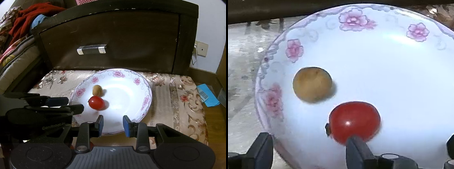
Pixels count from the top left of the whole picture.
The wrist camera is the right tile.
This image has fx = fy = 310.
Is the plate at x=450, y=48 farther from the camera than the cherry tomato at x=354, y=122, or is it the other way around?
The plate, I'd say.
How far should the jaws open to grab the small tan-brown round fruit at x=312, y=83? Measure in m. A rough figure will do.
Something like 0.03 meters.
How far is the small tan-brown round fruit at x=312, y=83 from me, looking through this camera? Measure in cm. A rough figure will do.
Approximately 21 centimeters.
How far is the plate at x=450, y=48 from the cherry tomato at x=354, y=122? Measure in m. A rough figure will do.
Roughly 0.12 meters in a straight line.
